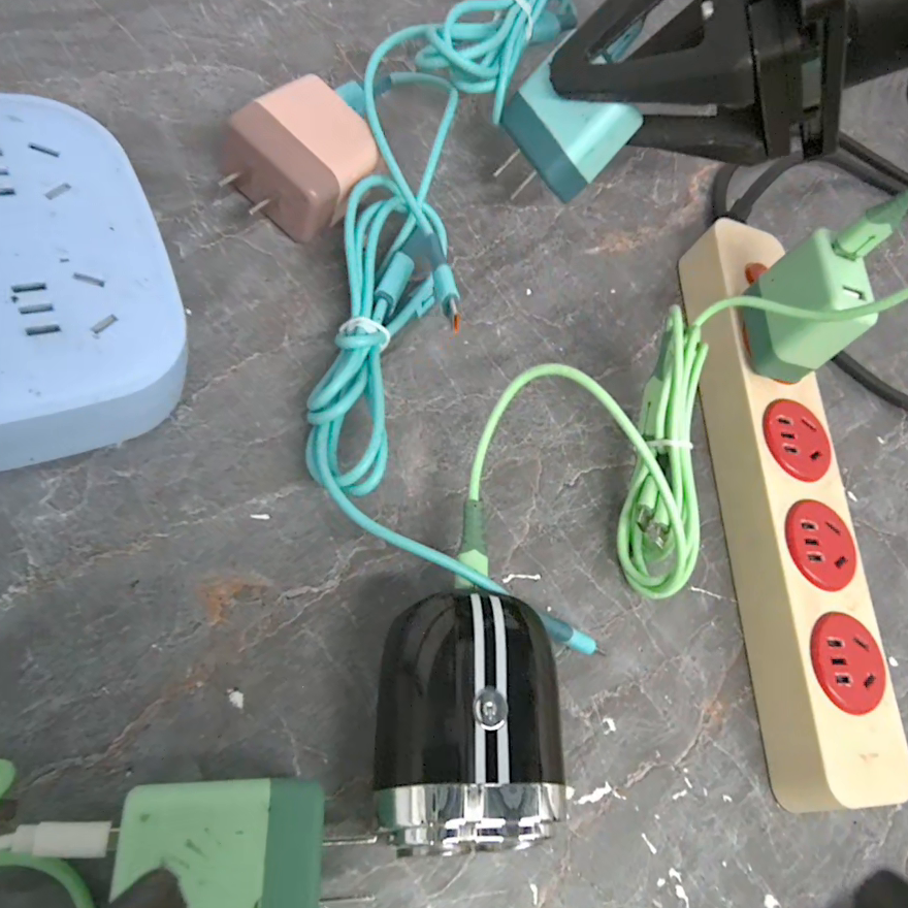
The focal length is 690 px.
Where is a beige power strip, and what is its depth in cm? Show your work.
Pixel: (835, 745)
Edge pixels: (735, 311), (849, 808)
Apparent size = sqrt((849 - 735)^2 + (808 - 311)^2) = 510 px
Real size: about 19.6 cm
Depth = focal length * real size / apparent size = 690 * 19.6 / 510 = 26.5 cm
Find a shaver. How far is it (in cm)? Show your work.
Pixel: (471, 788)
Edge pixels: (375, 728), (560, 714)
Apparent size = sqrt((560 - 375)^2 + (728 - 714)^2) = 186 px
Real size: about 5.4 cm
Depth = focal length * real size / apparent size = 690 * 5.4 / 186 = 20.0 cm
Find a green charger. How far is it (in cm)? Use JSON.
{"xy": [236, 836], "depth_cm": 16.5}
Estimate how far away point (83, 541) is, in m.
0.20
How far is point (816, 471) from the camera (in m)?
0.30
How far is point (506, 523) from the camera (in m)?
0.26
